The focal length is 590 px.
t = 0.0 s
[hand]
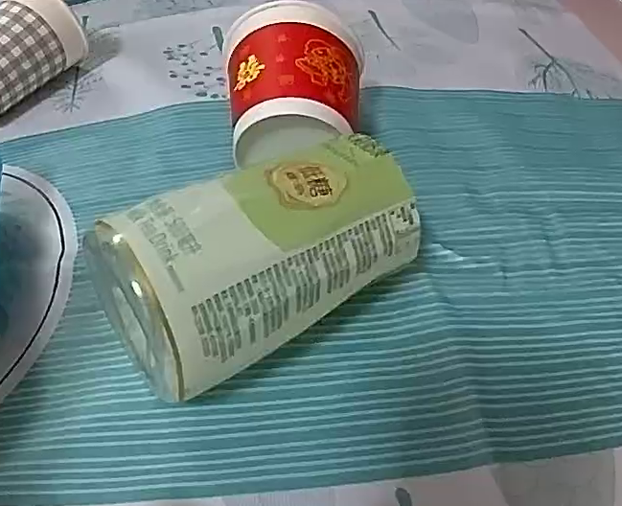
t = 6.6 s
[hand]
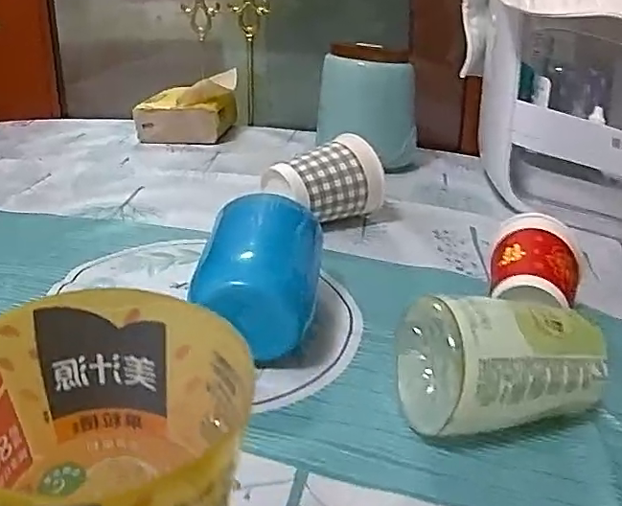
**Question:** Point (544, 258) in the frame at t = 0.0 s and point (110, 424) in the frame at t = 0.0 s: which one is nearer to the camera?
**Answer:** point (110, 424) in the frame at t = 0.0 s

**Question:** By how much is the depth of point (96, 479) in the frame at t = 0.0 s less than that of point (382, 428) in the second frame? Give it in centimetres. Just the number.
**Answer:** 10.3

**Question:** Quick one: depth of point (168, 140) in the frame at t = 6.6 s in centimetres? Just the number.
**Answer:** 69.7

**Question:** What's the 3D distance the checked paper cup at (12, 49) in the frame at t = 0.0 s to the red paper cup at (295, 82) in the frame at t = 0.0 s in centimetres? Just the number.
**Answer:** 18.6

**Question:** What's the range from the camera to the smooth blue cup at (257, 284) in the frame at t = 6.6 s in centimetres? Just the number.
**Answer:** 29.5

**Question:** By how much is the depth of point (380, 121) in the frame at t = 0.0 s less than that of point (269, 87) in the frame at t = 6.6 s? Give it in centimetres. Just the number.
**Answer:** 50.4

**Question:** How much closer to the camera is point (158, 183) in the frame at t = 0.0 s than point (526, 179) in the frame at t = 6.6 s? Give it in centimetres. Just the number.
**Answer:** 29.7

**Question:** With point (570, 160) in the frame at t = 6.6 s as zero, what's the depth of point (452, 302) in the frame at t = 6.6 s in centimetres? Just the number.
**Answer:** -27.1

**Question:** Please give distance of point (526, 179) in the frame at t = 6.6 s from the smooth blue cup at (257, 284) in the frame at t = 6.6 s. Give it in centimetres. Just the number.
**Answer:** 39.2

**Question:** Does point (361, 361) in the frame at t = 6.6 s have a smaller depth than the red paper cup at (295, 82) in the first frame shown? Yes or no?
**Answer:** no

